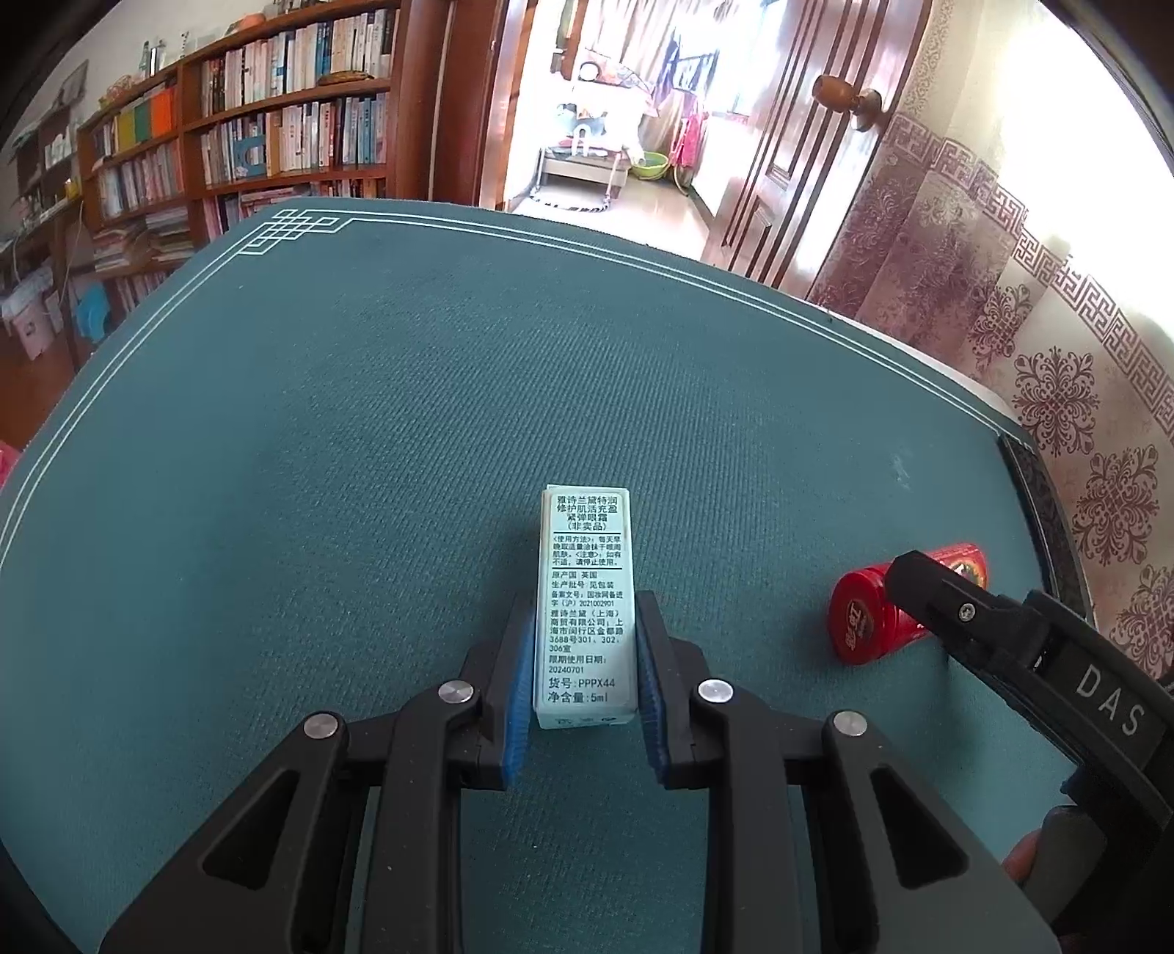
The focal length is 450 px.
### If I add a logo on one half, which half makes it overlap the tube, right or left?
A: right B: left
A: right

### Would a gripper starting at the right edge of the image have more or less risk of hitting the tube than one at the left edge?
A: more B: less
A: more

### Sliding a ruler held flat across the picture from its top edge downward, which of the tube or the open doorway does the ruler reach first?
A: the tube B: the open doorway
B: the open doorway

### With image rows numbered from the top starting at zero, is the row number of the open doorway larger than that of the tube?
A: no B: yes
A: no

